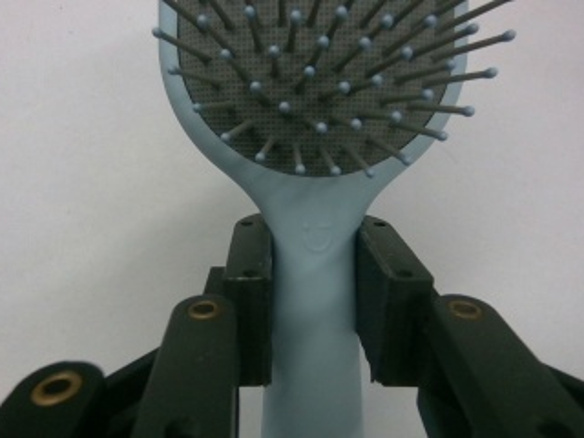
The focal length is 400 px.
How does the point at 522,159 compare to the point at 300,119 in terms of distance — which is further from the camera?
the point at 522,159

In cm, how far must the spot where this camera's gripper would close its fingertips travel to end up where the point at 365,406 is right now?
7.2

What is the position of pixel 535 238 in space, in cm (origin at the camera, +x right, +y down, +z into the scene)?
(10.2, 0.8, 16.9)

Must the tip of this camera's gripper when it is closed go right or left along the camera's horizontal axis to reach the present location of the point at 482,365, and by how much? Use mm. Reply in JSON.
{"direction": "right", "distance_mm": 22}

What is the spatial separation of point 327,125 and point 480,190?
121 mm

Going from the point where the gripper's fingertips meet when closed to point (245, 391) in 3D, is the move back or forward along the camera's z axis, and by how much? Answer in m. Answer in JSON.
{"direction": "forward", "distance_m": 0.036}

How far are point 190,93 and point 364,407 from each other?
124 millimetres

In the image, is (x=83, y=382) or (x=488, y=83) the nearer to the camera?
(x=83, y=382)

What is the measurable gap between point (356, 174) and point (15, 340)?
6.21 inches

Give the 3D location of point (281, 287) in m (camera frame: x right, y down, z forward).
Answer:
(-0.002, 0.016, 0.091)

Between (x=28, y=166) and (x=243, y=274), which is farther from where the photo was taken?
(x=28, y=166)

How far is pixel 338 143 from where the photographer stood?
85 mm

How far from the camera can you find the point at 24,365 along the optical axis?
154 millimetres

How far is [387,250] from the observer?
0.086m

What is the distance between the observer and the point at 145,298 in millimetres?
163

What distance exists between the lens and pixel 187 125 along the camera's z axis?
0.085 metres

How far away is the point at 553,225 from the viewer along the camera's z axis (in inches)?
6.73

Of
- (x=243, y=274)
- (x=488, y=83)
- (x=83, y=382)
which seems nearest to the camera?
(x=83, y=382)

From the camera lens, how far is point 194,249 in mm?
171

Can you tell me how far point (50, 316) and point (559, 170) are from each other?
23.1cm

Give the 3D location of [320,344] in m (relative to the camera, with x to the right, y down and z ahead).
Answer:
(0.006, 0.028, 0.089)

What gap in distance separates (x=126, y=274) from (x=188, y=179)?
51 millimetres

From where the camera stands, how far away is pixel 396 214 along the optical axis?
175mm

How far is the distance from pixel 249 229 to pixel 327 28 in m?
0.048

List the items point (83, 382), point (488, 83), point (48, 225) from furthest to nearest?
1. point (488, 83)
2. point (48, 225)
3. point (83, 382)

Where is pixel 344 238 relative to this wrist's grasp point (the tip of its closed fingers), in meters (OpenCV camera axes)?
(0.006, -0.003, -0.023)

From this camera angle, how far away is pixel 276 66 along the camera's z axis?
79 mm
